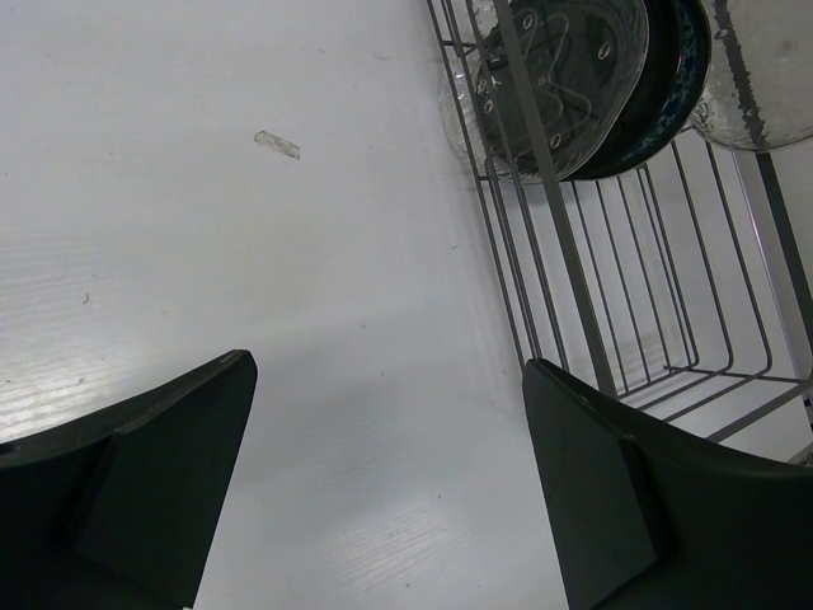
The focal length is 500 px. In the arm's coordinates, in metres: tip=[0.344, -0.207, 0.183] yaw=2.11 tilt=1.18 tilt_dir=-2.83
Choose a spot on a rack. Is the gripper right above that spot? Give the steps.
Rack: pixel (582, 282)
Where the gripper would land: (259, 394)
Error right in the image ≈ 0.150 m
Error up in the image ≈ 0.063 m
Image right, in the arm's axes = (cos(yaw), sin(yaw)) = (cos(2.11), sin(2.11)) = (-0.513, 0.858)
Image up, in the arm's axes = (-sin(yaw), cos(yaw)) = (-0.858, -0.513)
Move = error right × image right + error up × image up = 0.150 × (-0.513, 0.858) + 0.063 × (-0.858, -0.513) = (-0.131, 0.096) m
Target = tip + move = (0.344, -0.207) + (-0.131, 0.096) = (0.213, -0.111) m
Distance to move = √((-0.131)² + 0.096²) = 0.162 m
Lined up (within 0.02 m)? 0.162 ≥ 0.02, so no
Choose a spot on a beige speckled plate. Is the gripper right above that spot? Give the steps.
Beige speckled plate: pixel (775, 70)
Where the gripper would land: (259, 394)
Error right in the image ≈ 0.343 m
Error up in the image ≈ 0.256 m
Image right, in the arm's axes = (cos(yaw), sin(yaw)) = (cos(2.11), sin(2.11)) = (-0.513, 0.858)
Image up, in the arm's axes = (-sin(yaw), cos(yaw)) = (-0.858, -0.513)
Move = error right × image right + error up × image up = 0.343 × (-0.513, 0.858) + 0.256 × (-0.858, -0.513) = (-0.396, 0.163) m
Target = tip + move = (0.344, -0.207) + (-0.396, 0.163) = (-0.052, -0.044) m
Distance to move = √((-0.396)² + 0.163²) = 0.428 m
Lined up (within 0.02 m)? 0.428 ≥ 0.02, so no
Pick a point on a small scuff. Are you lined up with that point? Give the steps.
Small scuff: pixel (277, 144)
Where the gripper would land: (259, 394)
Error right in the image ≈ -0.003 m
Error up in the image ≈ 0.160 m
Image right, in the arm's axes = (cos(yaw), sin(yaw)) = (cos(2.11), sin(2.11)) = (-0.513, 0.858)
Image up, in the arm's axes = (-sin(yaw), cos(yaw)) = (-0.858, -0.513)
Move = error right × image right + error up × image up = -0.003 × (-0.513, 0.858) + 0.160 × (-0.858, -0.513) = (-0.136, -0.085) m
Target = tip + move = (0.344, -0.207) + (-0.136, -0.085) = (0.208, -0.292) m
Distance to move = √((-0.136)² + (-0.085)²) = 0.160 m
Lined up (within 0.02 m)? 0.160 ≥ 0.02, so no
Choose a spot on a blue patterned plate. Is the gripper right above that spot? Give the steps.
Blue patterned plate: pixel (696, 51)
Where the gripper would land: (259, 394)
Error right in the image ≈ 0.226 m
Error up in the image ≈ 0.220 m
Image right, in the arm's axes = (cos(yaw), sin(yaw)) = (cos(2.11), sin(2.11)) = (-0.513, 0.858)
Image up, in the arm's axes = (-sin(yaw), cos(yaw)) = (-0.858, -0.513)
Move = error right × image right + error up × image up = 0.226 × (-0.513, 0.858) + 0.220 × (-0.858, -0.513) = (-0.305, 0.081) m
Target = tip + move = (0.344, -0.207) + (-0.305, 0.081) = (0.039, -0.126) m
Distance to move = √((-0.305)² + 0.081²) = 0.316 m
Lined up (within 0.02 m)? 0.316 ≥ 0.02, so no
